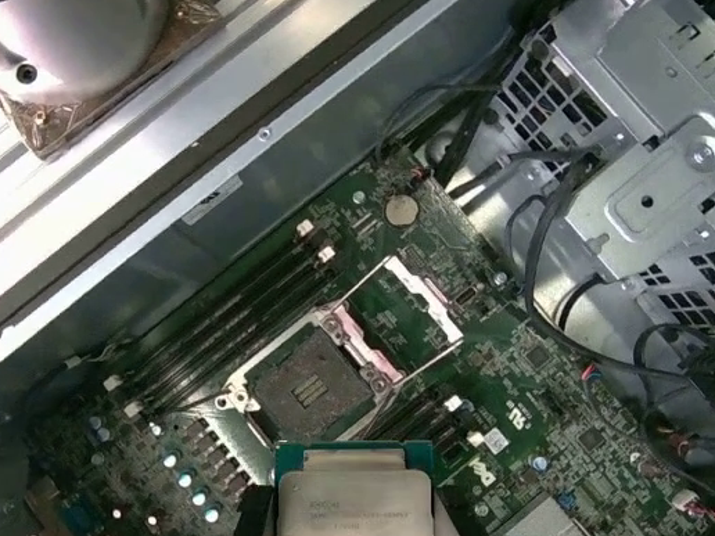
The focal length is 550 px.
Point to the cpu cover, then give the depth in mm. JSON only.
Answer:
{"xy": [431, 304], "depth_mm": 294}

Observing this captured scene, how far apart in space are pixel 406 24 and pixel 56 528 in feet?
1.042

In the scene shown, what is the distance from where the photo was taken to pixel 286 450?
0.497ft

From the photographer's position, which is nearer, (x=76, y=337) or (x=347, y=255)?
(x=76, y=337)

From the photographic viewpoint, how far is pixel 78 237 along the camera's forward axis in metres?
0.189

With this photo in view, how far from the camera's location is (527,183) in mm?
370

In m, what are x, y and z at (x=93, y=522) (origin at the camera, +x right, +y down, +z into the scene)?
(-0.158, 0.153, 0.311)

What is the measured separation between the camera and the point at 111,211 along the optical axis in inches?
7.53

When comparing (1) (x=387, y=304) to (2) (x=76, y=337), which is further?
(1) (x=387, y=304)

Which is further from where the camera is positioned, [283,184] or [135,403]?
[135,403]

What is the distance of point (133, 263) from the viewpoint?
23.2cm

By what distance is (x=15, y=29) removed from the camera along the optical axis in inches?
11.90

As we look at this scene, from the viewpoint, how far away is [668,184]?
273mm

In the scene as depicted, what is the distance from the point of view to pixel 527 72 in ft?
1.028

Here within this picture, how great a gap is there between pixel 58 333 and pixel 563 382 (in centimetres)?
28.3

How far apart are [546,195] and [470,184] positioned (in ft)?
0.159

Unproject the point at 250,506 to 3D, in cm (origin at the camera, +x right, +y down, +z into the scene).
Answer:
(-2.8, 6.1, 13.7)

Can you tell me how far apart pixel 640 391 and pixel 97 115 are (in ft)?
1.313
